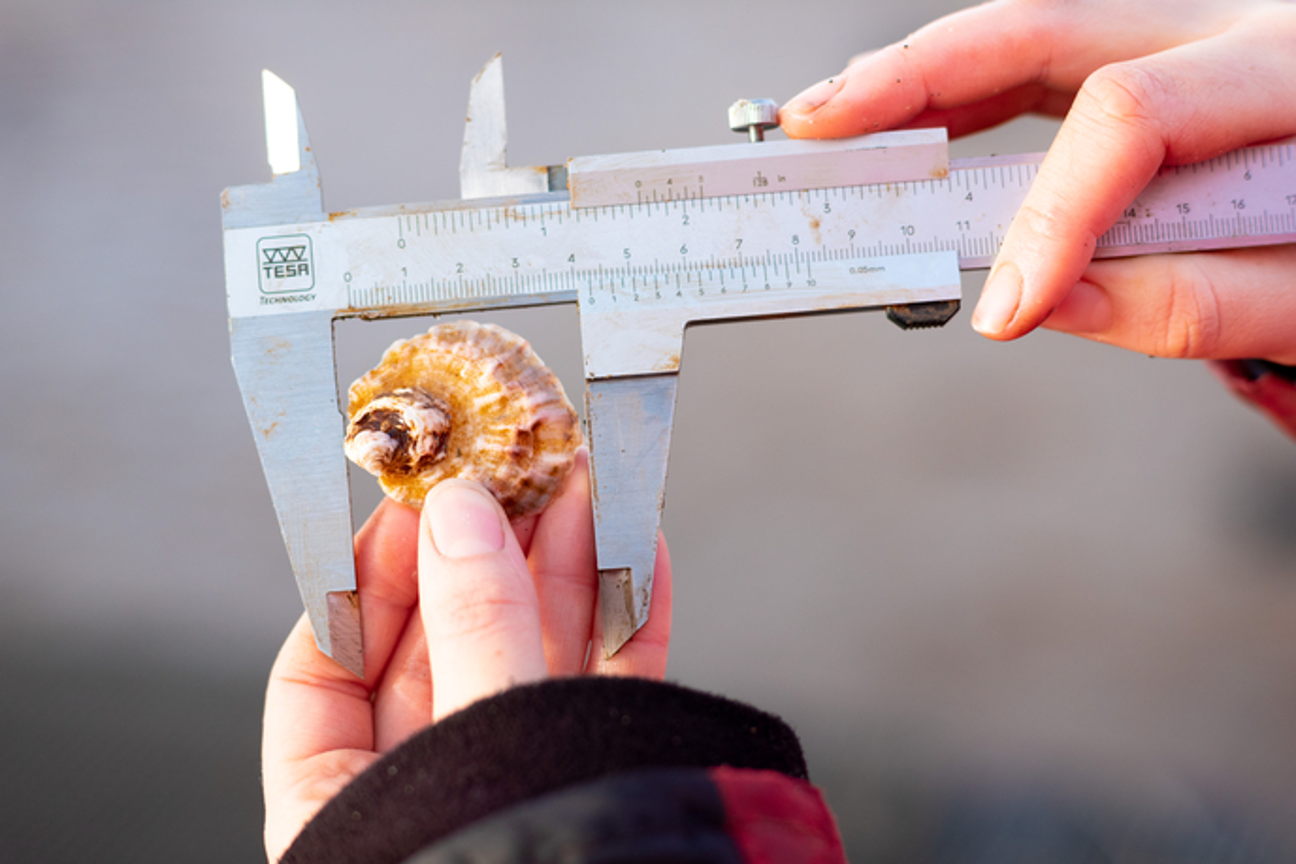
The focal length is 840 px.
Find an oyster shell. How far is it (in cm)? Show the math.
Location: (464, 418)
Opposite edges: (349, 401), (579, 433)
Size in the image = √((579 - 349)² + (433 - 401)²) = 232 px
Real size ≈ 4.2 cm
Distance = focal length × real size / size in the image = 840 × 4.2 / 232 = 15.2 cm
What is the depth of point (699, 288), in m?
0.142
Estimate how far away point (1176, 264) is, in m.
0.145
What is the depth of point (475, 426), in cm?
15.3
